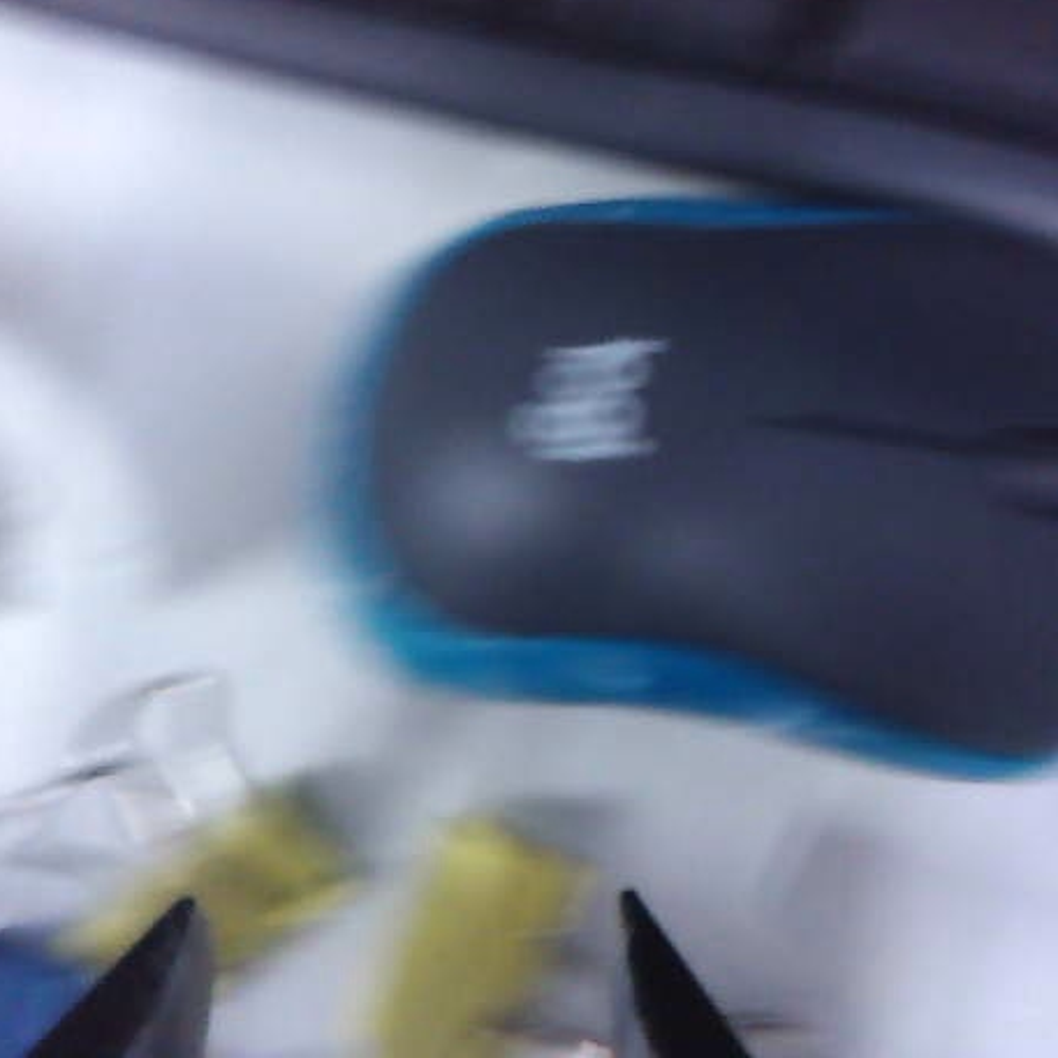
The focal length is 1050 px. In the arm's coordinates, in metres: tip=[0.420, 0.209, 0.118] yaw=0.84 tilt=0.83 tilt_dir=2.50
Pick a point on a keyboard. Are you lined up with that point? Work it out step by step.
Keyboard: at (1042, 91)
Spot straight below the gripper: (463, 886)
Gap right in the image ≈ 0.065 m
Gap up in the image ≈ 0.085 m
Image right, in the arm's axes = (cos(yaw), sin(yaw)) = (cos(0.84), sin(0.84)) = (0.667, 0.745)
Image up, in the arm's axes = (-sin(yaw), cos(yaw)) = (-0.745, 0.667)
Move = gap right × image right + gap up × image up = 0.065 × (0.667, 0.745) + 0.085 × (-0.745, 0.667) = (-0.020, 0.105) m
Target = tip + move = (0.420, 0.209) + (-0.020, 0.105) = (0.400, 0.314) m
Length of the move = √((-0.020)² + 0.105²) = 0.107 m
Lined up (within 0.02 m)? 0.107 ≥ 0.02, so no
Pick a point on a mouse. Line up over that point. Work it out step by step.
Mouse: at (806, 473)
Spot straight below the gripper: (463, 886)
Gap right in the image ≈ 0.035 m
Gap up in the image ≈ 0.038 m
Image right, in the arm's axes = (cos(yaw), sin(yaw)) = (cos(0.84), sin(0.84)) = (0.667, 0.745)
Image up, in the arm's axes = (-sin(yaw), cos(yaw)) = (-0.745, 0.667)
Move = gap right × image right + gap up × image up = 0.035 × (0.667, 0.745) + 0.038 × (-0.745, 0.667) = (-0.005, 0.051) m
Target = tip + move = (0.420, 0.209) + (-0.005, 0.051) = (0.415, 0.260) m
Length of the move = √((-0.005)² + 0.051²) = 0.051 m
Lined up before moving (within 0.02 m)? 0.051 ≥ 0.02, so no
